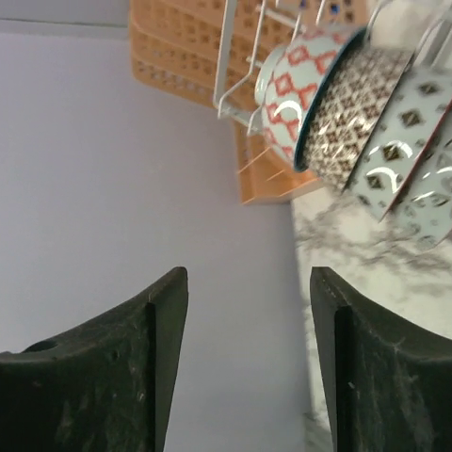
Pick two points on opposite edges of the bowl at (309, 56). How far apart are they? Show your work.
True span ≈ 8.4 cm
Opposite edges: (265, 136), (326, 24)
Span in the image = √((326 - 265)² + (136 - 24)²) = 128 px
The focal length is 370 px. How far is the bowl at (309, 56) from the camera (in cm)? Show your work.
Distance from the camera = focal length · true span / span in the image = 370 · 8.4 / 128 = 24.3 cm
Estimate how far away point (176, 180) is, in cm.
67.9
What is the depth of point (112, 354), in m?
0.074
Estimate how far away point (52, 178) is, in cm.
61.0
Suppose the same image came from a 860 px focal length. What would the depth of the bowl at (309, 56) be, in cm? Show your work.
Distance from the camera = focal length · true span / span in the image = 860 · 8.4 / 128 = 56.4 cm
